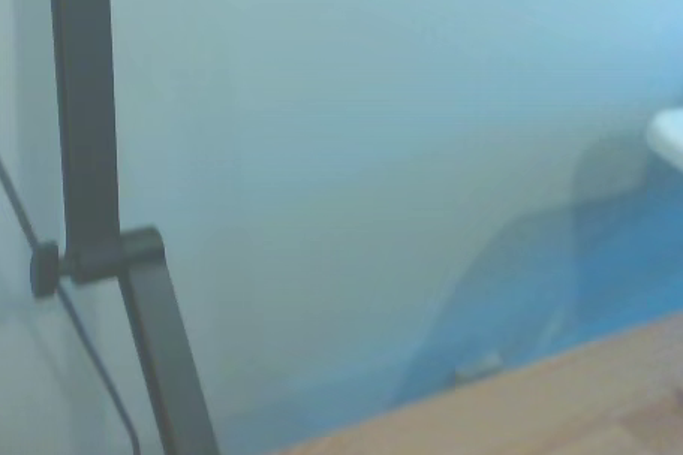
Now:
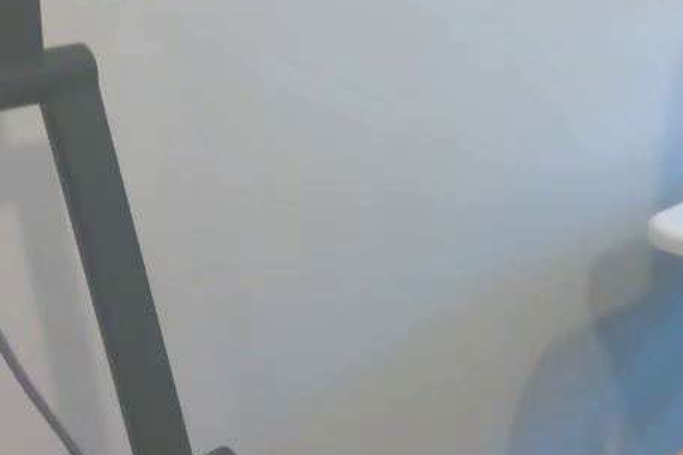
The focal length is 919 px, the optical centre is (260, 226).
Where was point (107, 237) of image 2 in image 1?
out of view
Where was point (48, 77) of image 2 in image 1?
out of view
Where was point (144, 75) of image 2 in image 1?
out of view
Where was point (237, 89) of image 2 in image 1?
out of view
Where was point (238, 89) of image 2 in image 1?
out of view
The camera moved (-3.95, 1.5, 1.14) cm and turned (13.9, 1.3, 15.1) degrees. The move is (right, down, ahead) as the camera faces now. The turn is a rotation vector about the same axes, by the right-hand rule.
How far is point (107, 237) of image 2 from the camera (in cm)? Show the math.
Match in image 1: out of view, so can't triangulate
Estimated depth ~ 45.0 cm
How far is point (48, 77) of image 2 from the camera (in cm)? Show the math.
Match in image 1: out of view, so can't triangulate
Estimated depth ~ 43.2 cm
